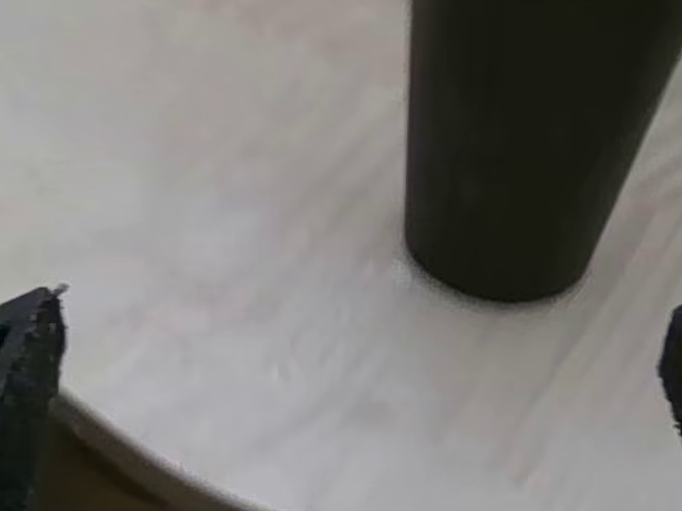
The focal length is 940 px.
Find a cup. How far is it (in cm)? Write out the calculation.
Position in the image: (546, 123)
Opposite edges: (410, 69), (666, 79)
Apparent size = √((666 - 410)² + (79 - 69)²) = 256 px
Real size ≈ 6.5 cm
Depth = focal length · real size / apparent size = 940 · 6.5 / 256 = 23.9 cm
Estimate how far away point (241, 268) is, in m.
0.316
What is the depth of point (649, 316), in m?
0.299
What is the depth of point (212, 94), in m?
0.398
